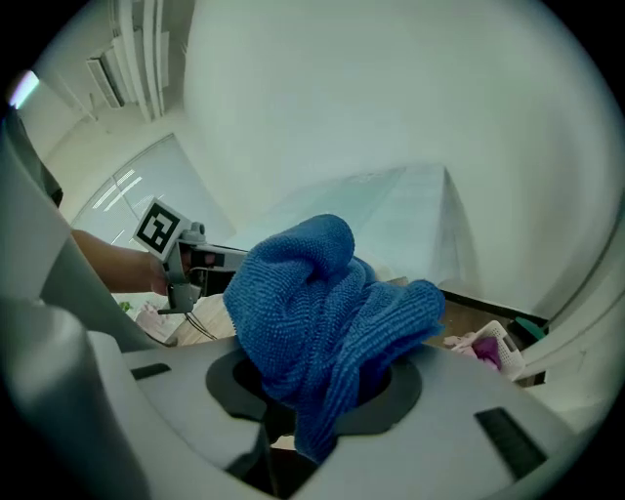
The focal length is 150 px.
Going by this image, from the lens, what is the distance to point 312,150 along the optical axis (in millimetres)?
663

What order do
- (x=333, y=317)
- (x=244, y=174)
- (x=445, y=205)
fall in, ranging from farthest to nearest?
(x=244, y=174) > (x=445, y=205) > (x=333, y=317)

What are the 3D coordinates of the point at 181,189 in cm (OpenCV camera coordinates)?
(-189.2, -83.2, 159.9)

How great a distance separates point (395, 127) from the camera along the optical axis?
379mm

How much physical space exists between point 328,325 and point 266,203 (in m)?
1.254

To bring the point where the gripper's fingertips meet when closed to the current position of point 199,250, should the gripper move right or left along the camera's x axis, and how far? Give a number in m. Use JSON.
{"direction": "left", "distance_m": 0.154}

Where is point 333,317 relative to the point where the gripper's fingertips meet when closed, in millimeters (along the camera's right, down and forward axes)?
(17, -18, -37)

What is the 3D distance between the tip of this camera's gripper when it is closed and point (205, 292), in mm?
199

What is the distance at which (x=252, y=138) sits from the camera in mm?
854

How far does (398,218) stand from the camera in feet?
0.821

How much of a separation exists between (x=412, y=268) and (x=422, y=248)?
37mm

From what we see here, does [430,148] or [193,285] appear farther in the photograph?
[430,148]

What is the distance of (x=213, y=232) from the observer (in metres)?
2.004

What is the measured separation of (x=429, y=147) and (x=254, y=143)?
40.86 inches

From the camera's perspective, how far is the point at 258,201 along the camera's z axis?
48.12 inches

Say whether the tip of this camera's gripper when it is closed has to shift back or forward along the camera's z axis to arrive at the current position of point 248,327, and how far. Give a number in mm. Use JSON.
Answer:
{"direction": "back", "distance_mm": 48}

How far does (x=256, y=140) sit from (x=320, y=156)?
1.801 ft

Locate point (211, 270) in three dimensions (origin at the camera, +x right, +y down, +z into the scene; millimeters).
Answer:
(-158, 35, 200)

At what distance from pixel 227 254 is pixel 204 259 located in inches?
1.34

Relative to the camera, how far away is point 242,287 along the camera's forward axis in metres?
0.064

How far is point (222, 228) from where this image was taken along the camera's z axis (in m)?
2.050

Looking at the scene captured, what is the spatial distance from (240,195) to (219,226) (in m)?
1.023

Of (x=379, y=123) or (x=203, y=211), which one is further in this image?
(x=203, y=211)

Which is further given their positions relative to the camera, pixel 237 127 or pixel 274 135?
pixel 237 127

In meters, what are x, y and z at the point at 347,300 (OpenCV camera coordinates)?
(0.018, 0.028, 0.075)

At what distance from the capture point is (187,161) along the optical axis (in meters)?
1.553

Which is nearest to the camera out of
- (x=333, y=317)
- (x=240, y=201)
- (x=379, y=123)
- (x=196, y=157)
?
(x=333, y=317)
